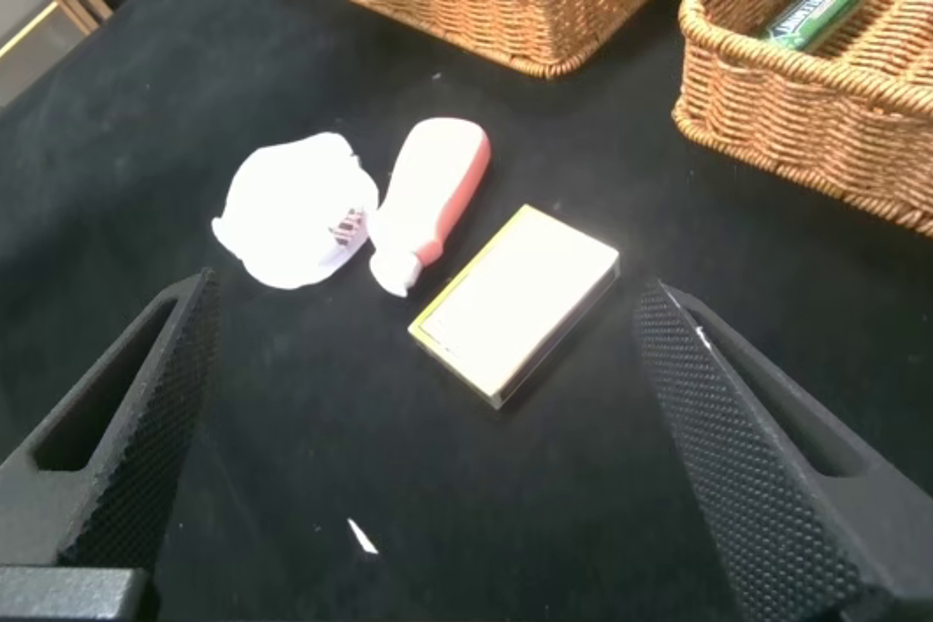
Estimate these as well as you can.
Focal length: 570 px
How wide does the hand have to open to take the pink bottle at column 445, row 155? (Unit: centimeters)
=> 4.7 centimeters
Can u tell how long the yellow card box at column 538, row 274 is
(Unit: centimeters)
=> 9.6 centimeters
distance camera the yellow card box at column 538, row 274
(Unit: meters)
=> 0.289 meters
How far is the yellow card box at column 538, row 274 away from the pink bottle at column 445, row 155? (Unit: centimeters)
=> 9.8 centimeters
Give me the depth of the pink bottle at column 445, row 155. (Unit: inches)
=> 13.3 inches
